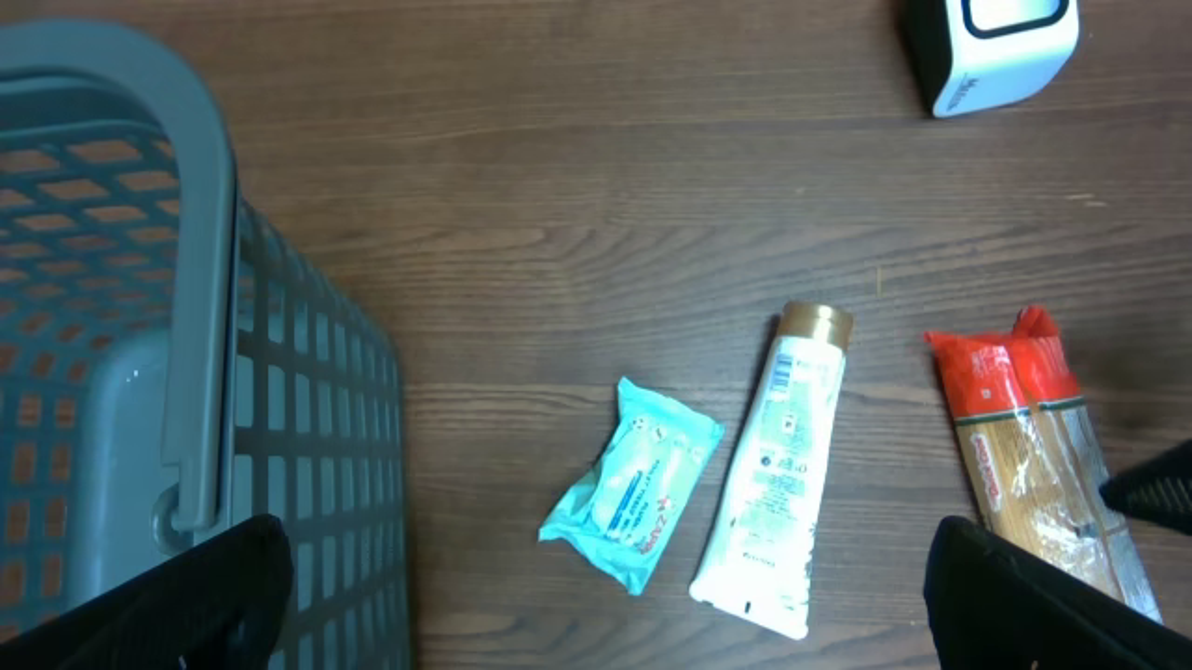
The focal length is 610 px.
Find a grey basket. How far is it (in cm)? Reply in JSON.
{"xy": [200, 382], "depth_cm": 17.1}
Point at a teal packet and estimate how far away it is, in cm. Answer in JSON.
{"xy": [615, 514], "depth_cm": 39.9}
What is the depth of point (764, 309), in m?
0.452
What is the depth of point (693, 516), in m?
0.425
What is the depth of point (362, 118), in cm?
50.7
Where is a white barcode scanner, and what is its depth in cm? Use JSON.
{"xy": [991, 45], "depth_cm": 41.4}
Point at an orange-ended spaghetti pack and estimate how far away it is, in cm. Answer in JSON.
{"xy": [1012, 389], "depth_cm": 38.9}
